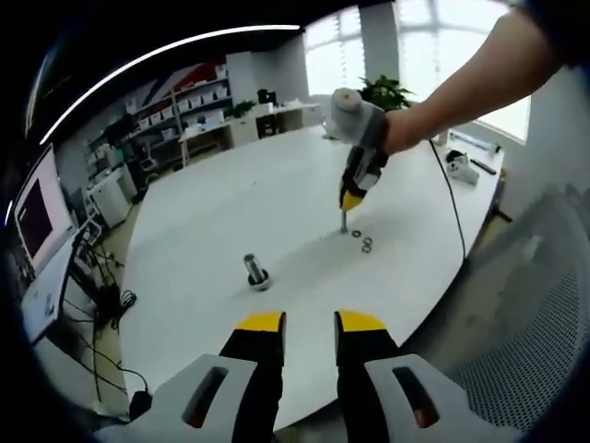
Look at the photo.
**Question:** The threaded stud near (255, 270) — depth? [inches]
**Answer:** Estimated at 11.2in.

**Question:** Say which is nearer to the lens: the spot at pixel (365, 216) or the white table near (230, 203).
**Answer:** The spot at pixel (365, 216) is nearer the lens.

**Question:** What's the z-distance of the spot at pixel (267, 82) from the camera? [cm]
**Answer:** Approximately 399.7cm.

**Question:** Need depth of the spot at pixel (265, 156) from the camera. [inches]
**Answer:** About 32.4in.

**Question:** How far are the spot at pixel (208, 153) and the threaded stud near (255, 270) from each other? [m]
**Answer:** Just about 4.230m.

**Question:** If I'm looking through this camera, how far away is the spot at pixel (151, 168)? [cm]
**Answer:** The depth is 308.6cm.

